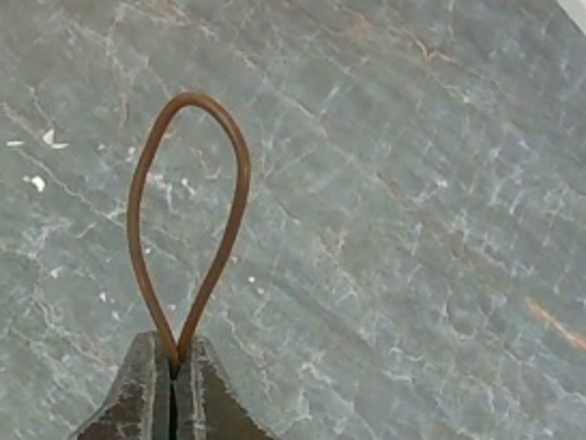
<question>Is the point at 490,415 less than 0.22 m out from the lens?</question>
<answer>no</answer>
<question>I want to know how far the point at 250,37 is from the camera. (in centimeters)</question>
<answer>About 47.3 cm.</answer>
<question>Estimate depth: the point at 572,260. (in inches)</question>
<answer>Looks like 20.1 in.</answer>
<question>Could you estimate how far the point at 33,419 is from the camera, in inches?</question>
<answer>Looks like 14.4 in.</answer>
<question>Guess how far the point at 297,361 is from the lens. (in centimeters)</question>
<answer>It's 42.5 cm away.</answer>
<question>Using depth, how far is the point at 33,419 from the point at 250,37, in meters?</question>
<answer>It comes to 0.238 m.</answer>
